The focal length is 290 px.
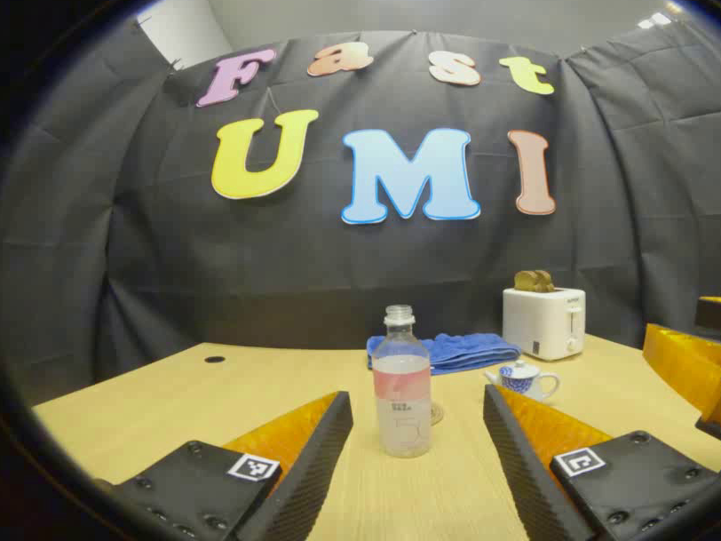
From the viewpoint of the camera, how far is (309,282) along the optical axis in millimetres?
764

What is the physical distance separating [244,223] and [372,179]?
403 millimetres

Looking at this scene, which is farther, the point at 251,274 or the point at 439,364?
the point at 251,274

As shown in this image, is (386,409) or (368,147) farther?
(368,147)

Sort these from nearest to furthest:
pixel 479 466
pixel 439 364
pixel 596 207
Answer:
pixel 479 466, pixel 439 364, pixel 596 207

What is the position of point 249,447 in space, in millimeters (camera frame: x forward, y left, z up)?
(89, 50, -81)

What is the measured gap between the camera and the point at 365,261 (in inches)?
29.33

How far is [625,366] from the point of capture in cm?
35.6

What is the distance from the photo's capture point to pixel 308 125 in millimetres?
790

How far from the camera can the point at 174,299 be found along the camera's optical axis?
2.717 feet

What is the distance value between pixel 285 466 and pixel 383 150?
32.43 inches

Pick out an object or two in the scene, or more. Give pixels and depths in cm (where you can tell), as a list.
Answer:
- folded blue towel (452,350): 59.6 cm
- teapot (525,379): 31.9 cm
- wooden table (194,405): 39.6 cm
- clear water bottle (402,384)
- white toaster (545,322): 49.7 cm
- small round coaster (437,412): 36.6 cm

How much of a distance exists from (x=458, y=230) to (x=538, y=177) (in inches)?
13.24

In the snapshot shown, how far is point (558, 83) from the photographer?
0.672 meters

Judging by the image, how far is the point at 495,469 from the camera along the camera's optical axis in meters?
0.209

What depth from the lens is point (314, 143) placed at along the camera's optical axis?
782 mm

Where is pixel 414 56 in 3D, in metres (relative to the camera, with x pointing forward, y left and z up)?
(0.761, -0.151, 0.914)

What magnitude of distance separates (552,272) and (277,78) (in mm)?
1243
